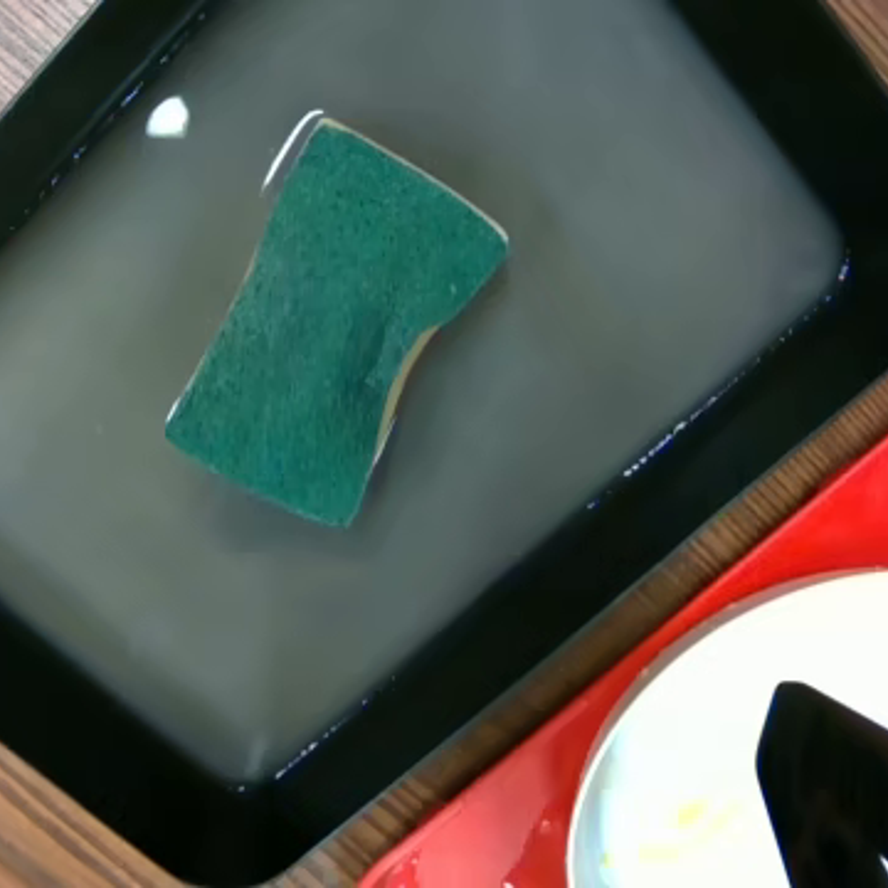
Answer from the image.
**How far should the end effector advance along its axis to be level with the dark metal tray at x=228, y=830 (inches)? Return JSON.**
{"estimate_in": 4.0}

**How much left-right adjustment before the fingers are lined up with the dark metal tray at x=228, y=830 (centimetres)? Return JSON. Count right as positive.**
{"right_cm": -4.2}

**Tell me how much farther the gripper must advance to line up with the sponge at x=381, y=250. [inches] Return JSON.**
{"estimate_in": 4.8}

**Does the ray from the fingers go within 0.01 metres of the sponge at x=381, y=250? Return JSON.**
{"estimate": false}

